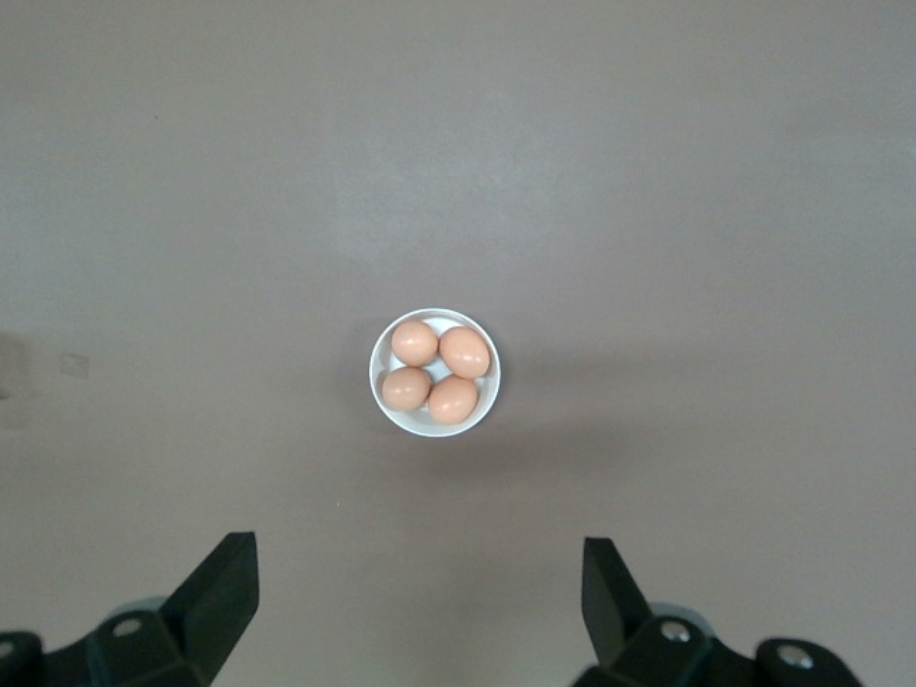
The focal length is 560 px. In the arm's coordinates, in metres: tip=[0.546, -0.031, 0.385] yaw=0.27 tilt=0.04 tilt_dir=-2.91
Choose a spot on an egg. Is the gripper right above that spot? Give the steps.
Egg: at (463, 349)
Going straight down, the gripper lands at: (459, 368)
Error right in the picture: about 0.004 m
Error up in the picture: about 0.017 m
Picture right, in the arm's axes = (cos(yaw), sin(yaw)) = (cos(0.27), sin(0.27)) = (0.964, 0.267)
Picture up, in the arm's axes = (-sin(yaw), cos(yaw)) = (-0.267, 0.964)
Move = error right * picture right + error up * picture up = 0.004 * (0.964, 0.267) + 0.017 * (-0.267, 0.964) = (-0.001, 0.017) m
New position = tip + move = (0.546, -0.031) + (-0.001, 0.017) = (0.545, -0.014) m
Distance to move = sqrt((-0.001)^2 + 0.017^2) = 0.017 m
Lined up (within 0.02 m)? 0.017 < 0.02, so yes
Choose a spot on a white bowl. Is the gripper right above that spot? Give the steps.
White bowl: at (418, 422)
Going straight down, the gripper lands at: (459, 368)
Error right in the picture: about -0.039 m
Error up in the picture: about -0.052 m
Picture right, in the arm's axes = (cos(yaw), sin(yaw)) = (cos(0.27), sin(0.27)) = (0.964, 0.267)
Picture up, in the arm's axes = (-sin(yaw), cos(yaw)) = (-0.267, 0.964)
Move = error right * picture right + error up * picture up = -0.039 * (0.964, 0.267) + (-0.052) * (-0.267, 0.964) = (-0.024, -0.061) m
New position = tip + move = (0.546, -0.031) + (-0.024, -0.061) = (0.522, -0.092) m
Distance to move = sqrt((-0.024)^2 + (-0.061)^2) = 0.066 m
Lined up (within 0.02 m)? 0.066 >= 0.02, so no
